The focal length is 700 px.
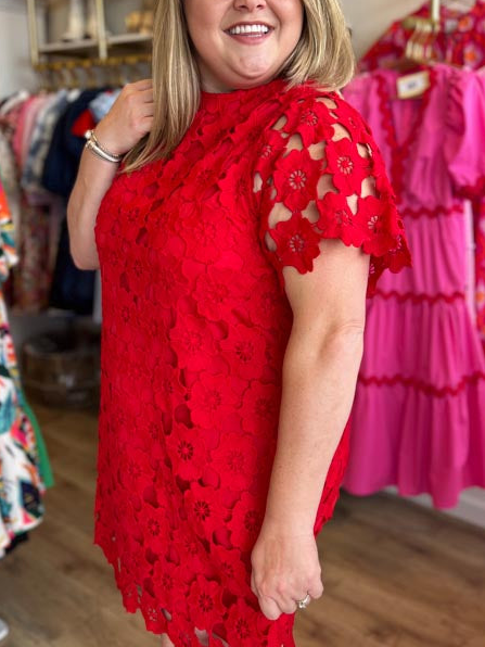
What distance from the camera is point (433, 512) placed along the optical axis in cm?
255

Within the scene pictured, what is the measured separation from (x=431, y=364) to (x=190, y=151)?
127cm

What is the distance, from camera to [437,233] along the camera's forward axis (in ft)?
6.68

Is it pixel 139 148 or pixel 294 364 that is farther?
pixel 139 148

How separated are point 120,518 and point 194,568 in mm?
181

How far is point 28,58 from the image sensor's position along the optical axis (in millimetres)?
3511

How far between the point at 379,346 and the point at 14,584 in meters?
1.35

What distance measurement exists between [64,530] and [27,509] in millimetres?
612

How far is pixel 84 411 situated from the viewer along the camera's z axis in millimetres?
3460

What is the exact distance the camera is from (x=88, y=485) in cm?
276

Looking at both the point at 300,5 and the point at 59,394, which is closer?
the point at 300,5

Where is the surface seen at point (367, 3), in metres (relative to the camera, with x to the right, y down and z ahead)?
(0.43, -1.11, 2.39)

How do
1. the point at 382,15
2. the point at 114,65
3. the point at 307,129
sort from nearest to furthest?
the point at 307,129 < the point at 382,15 < the point at 114,65

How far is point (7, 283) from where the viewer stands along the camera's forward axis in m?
3.45

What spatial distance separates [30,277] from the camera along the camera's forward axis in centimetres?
329

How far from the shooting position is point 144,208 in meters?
1.02

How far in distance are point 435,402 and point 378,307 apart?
1.08ft

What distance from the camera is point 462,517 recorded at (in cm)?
250

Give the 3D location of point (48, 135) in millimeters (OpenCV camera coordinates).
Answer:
(-842, -816, 2995)

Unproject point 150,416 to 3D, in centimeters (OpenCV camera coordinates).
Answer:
(-14, 14, 108)

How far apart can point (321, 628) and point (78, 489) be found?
3.83ft

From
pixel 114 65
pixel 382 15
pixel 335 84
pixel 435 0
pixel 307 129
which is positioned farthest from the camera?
pixel 114 65

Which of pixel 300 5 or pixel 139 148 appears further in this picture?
pixel 139 148
